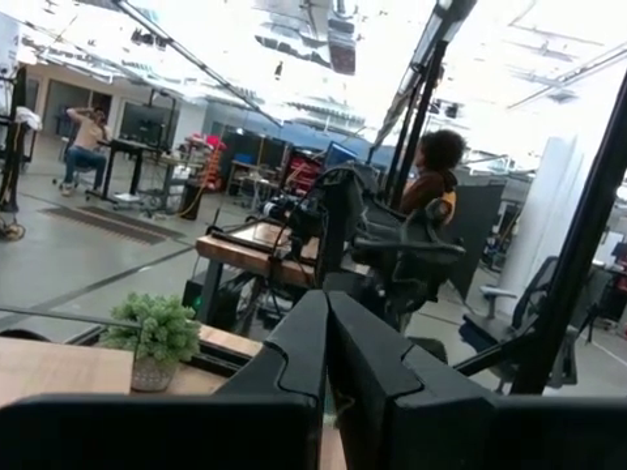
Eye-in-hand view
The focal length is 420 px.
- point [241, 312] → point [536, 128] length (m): 3.89
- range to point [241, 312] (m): 2.65
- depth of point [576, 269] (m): 0.66
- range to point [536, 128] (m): 4.69
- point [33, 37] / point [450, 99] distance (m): 4.84
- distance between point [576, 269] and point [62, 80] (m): 5.86
